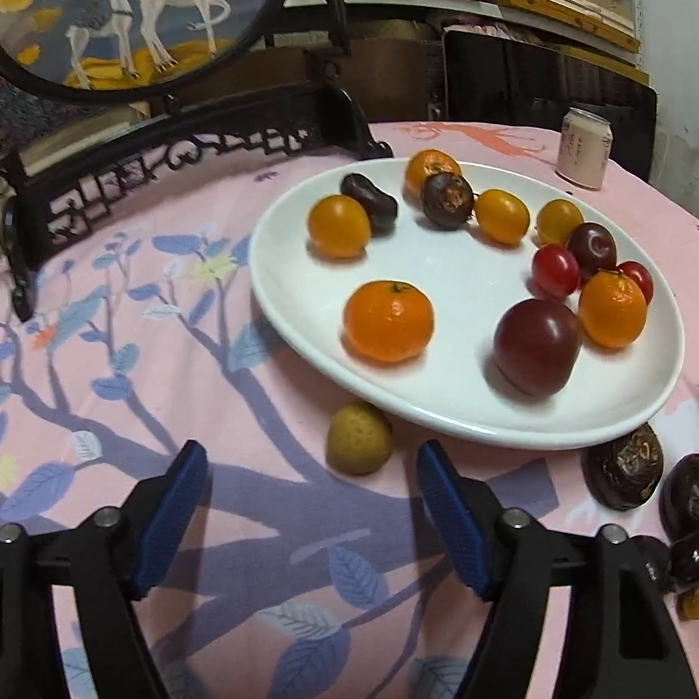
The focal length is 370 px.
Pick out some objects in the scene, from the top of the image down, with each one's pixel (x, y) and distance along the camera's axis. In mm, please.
beverage can: [587, 137]; 267 mm
dark brown dried fruit: [448, 200]; 219 mm
dark brown dried fruit: [381, 209]; 216 mm
red cherry tomato: [556, 270]; 164 mm
orange tangerine: [613, 308]; 132 mm
orange tangerine: [385, 321]; 141 mm
white oval plate: [455, 388]; 146 mm
olive green round fruit: [359, 440]; 120 mm

